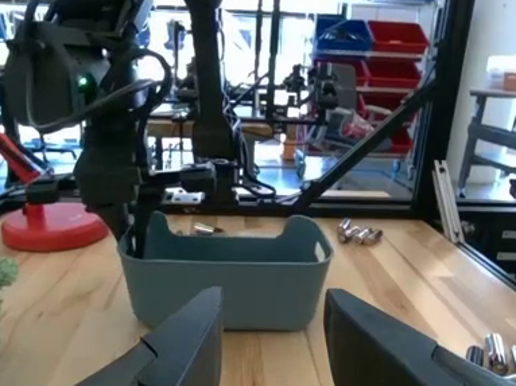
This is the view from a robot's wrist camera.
the silvery cylindrical battery at (495, 350) lateral offset: Right by 0.220 m
Aim at the silvery cylindrical battery at (495, 350) image vertical direction: Down
depth to the silvery cylindrical battery at (495, 350): 0.388 m
